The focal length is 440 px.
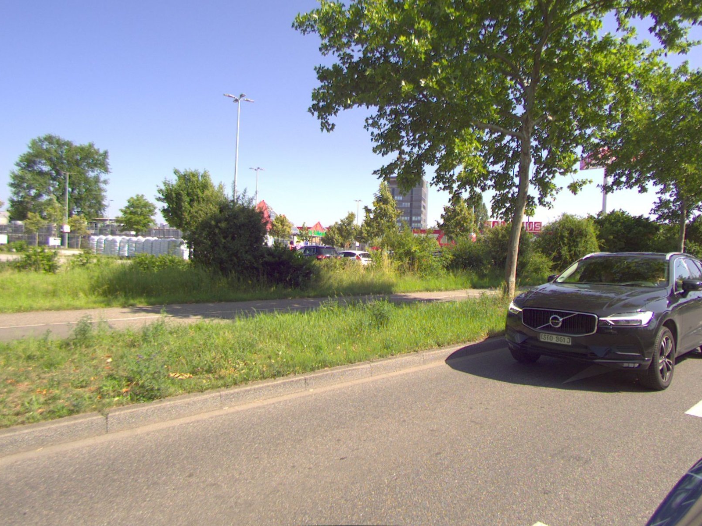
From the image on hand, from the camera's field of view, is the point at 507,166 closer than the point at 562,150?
No

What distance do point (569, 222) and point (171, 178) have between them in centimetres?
2839

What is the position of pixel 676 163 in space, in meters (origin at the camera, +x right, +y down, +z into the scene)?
(13.55, -4.00, 18.09)

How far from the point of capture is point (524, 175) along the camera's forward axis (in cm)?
1084

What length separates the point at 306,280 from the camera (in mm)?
15980

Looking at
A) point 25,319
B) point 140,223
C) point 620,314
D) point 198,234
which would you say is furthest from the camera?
point 140,223

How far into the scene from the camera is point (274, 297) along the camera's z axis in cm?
1366

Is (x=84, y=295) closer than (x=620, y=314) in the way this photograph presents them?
No

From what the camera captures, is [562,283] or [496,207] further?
[496,207]

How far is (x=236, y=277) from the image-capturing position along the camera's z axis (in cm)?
1479

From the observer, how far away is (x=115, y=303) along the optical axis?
433 inches

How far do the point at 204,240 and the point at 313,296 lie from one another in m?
4.09

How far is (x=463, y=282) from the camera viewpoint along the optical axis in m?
20.1

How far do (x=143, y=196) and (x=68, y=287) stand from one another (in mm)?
51327

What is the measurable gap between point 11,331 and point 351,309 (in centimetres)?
599

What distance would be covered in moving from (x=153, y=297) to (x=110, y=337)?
548cm

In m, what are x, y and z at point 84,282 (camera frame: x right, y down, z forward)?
(-7.15, 0.51, 11.65)

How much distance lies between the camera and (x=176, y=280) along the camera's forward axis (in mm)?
13226

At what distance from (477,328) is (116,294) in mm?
9682

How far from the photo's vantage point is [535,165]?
513 inches

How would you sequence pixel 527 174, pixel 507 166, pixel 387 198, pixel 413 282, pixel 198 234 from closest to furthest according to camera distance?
pixel 527 174 < pixel 507 166 < pixel 198 234 < pixel 413 282 < pixel 387 198

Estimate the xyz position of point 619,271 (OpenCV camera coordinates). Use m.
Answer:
(4.90, 0.16, 7.96)

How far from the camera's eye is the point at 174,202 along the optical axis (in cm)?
3318
